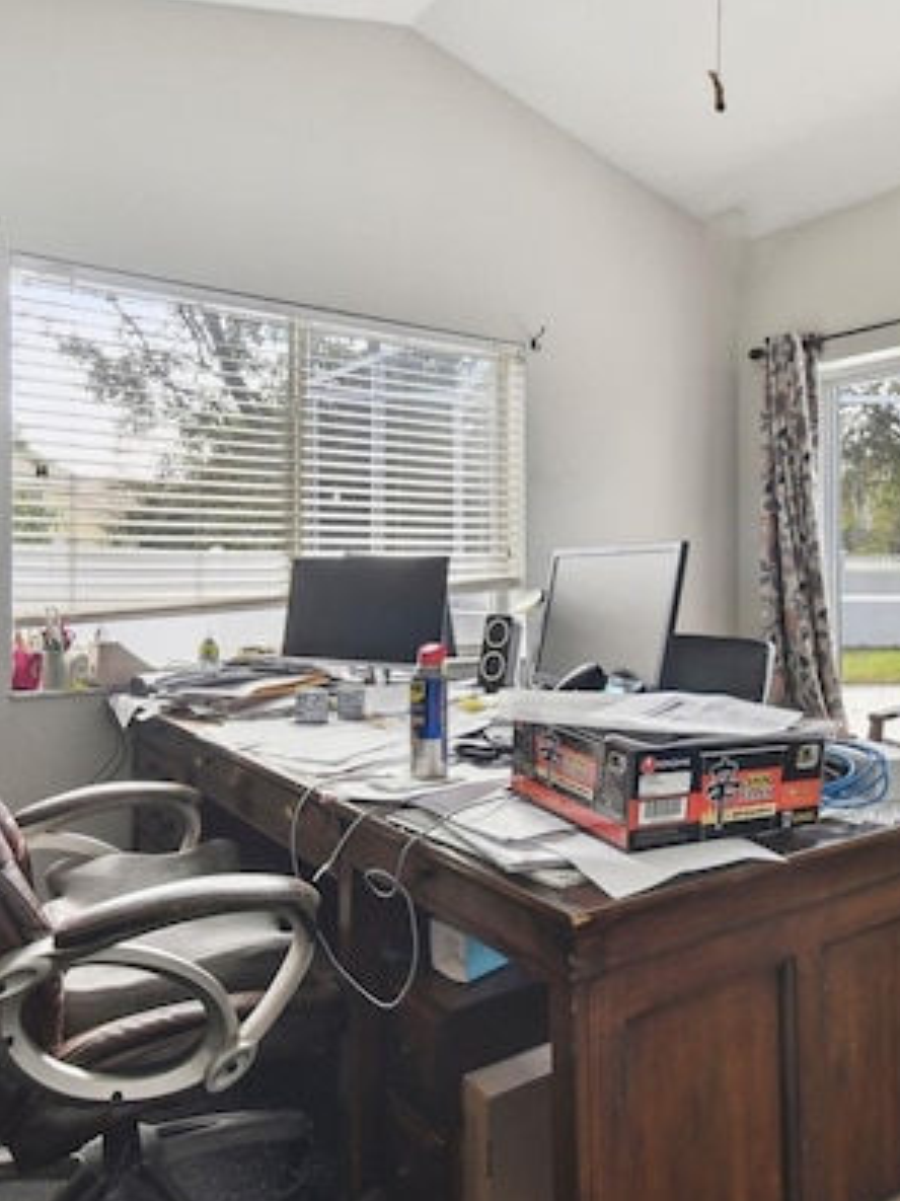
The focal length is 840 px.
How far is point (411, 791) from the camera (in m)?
1.326
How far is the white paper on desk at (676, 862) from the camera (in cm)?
101.0
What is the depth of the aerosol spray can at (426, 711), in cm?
137.5
